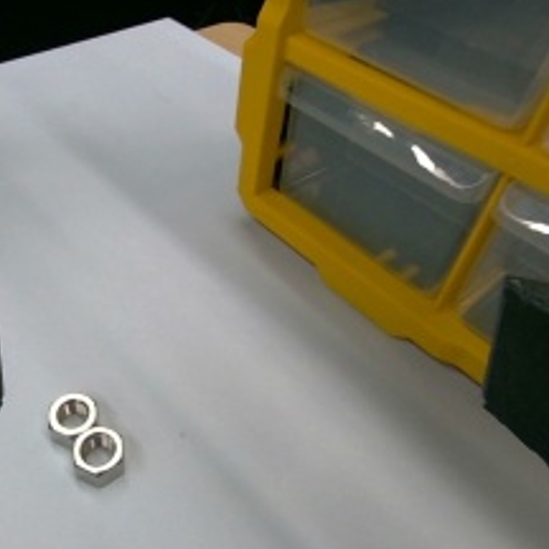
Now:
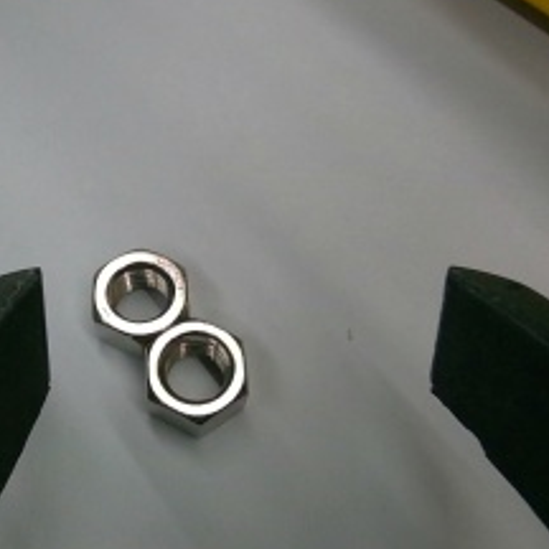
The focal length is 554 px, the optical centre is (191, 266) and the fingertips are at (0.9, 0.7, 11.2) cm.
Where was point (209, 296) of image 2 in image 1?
[109, 415]
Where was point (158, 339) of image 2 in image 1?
[80, 436]
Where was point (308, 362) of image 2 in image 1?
[159, 448]
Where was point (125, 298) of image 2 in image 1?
[66, 418]
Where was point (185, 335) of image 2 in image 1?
[94, 434]
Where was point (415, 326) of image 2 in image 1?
[215, 430]
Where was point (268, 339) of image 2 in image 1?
[139, 437]
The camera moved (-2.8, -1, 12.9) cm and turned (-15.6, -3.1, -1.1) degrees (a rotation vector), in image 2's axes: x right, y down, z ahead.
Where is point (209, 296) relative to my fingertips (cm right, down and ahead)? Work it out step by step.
Same point in image 1: (109, 415)
Lens distortion: small
With the camera's turn undone = (109, 415) rotated by (15.6, 3.1, 1.1) degrees = (141, 259)
Disparity in x = 141 - 209 = -68 px
Pixels from centre = 141 - 191 = -50 px
Depth = (focal length · move right - pixels from centre · move ahead) / disparity = (554 · (-2.8) - (-50) · 12.9) / (-68) = (-1551.2 - (-645)) / (-68) = -906.2 / (-68) = 13.3 cm
Right of the camera = (x - centre x) · depth / focal length = (209 - 191) · 13.3 / 554 = 0.4 cm
Down from the camera = (y - centre y) · depth / focal length = (296 - 266) · 13.3 / 554 = 0.7 cm
Offset = (right, down, depth) - fingertips = (0.4, 0.7, 13.3) - (0.9, 0.7, 11.2) = (-0.5, 0.0, 2.1) cm
Is that point where the fingertips would close? no
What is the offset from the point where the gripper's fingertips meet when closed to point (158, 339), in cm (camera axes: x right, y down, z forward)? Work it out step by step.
Same point in image 1: (80, 436)
Lens distortion: small
With the camera's turn undone = (80, 436) rotated by (15.6, 3.1, 1.1) degrees = (113, 278)
Disparity in y = 278 - 339 = -61 px
Pixels from centre = 278 - 266 = 12 px
Depth = (focal length · move down - pixels from centre · move ahead) / disparity = (554 · (-1) - 12 · 12.9) / (-61) = (-554 - 154.8) / (-61) = -708.8 / (-61) = 11.6 cm
Right of the camera = (x - centre x) · depth / focal length = (158 - 191) · 11.6 / 554 = -0.7 cm
Down from the camera = (y - centre y) · depth / focal length = (339 - 266) · 11.6 / 554 = 1.5 cm
Offset = (right, down, depth) - fingertips = (-0.7, 1.5, 11.6) - (0.9, 0.7, 11.2) = (-1.6, 0.8, 0.4) cm
Is that point where the fingertips would close? yes
